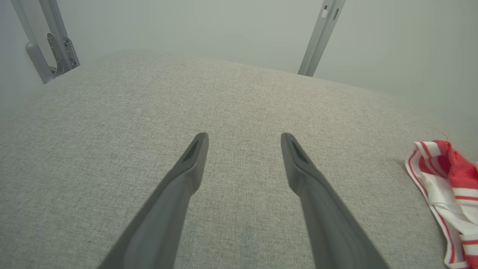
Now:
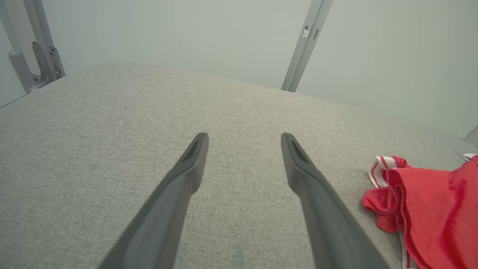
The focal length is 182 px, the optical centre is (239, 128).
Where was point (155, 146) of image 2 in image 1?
[175, 134]
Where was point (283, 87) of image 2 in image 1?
[300, 71]
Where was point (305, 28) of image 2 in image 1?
[324, 8]
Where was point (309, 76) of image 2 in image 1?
[328, 60]
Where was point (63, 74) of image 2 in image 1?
[78, 64]
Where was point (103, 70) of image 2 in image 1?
[117, 58]
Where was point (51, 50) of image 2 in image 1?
[66, 41]
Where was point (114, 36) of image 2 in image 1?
[126, 25]
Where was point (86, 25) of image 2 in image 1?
[98, 14]
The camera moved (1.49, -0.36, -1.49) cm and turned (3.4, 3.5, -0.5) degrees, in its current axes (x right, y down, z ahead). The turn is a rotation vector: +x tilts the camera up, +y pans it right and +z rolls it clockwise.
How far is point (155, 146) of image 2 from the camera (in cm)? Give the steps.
Match in image 1: (175, 134)
Lens distortion: small
With the camera's turn undone = (175, 134) rotated by (-3.4, -3.5, 0.5) degrees = (162, 144)
Disparity in x = 162 - 155 = 7 px, too small to triangulate
Estimated depth ≈ 22.5 cm
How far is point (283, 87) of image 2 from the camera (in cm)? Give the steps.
Match in image 1: (300, 71)
Lens distortion: small
With the camera's turn undone = (300, 71) rotated by (-3.4, -3.5, 0.5) degrees = (287, 84)
Disparity in x = 287 - 283 = 4 px, too small to triangulate
Estimated depth ≈ 78.3 cm
